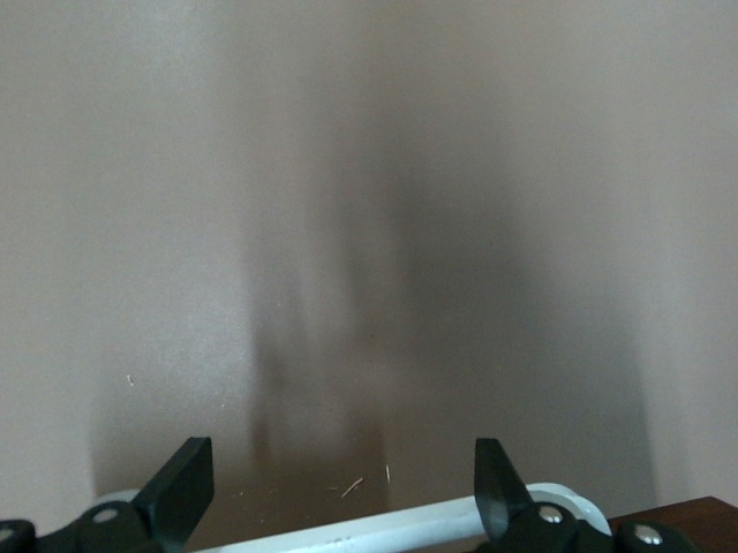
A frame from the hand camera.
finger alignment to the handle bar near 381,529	Right: 0.013 m and down: 0.014 m
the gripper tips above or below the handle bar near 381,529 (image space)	Above
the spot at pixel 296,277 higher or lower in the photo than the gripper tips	Higher
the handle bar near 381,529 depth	0.141 m
